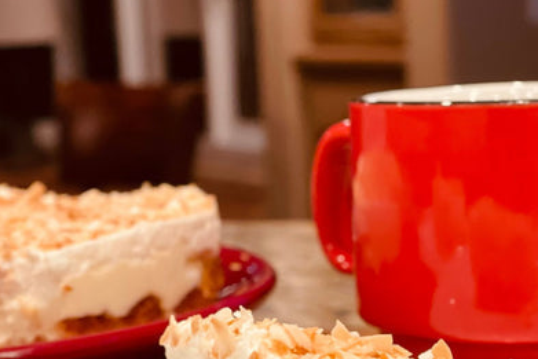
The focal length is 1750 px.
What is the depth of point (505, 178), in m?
0.523
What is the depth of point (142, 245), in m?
0.626
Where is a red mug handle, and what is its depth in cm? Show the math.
Location: (333, 196)
Edge pixels: (332, 125), (339, 270)
Size in pixels = √((339 - 332)² + (270 - 125)²) = 145 px
Real size ≈ 5.0 cm
Distance = focal length × real size / size in pixels = 1750 × 5.0 / 145 = 60.3 cm
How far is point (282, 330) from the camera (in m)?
0.485
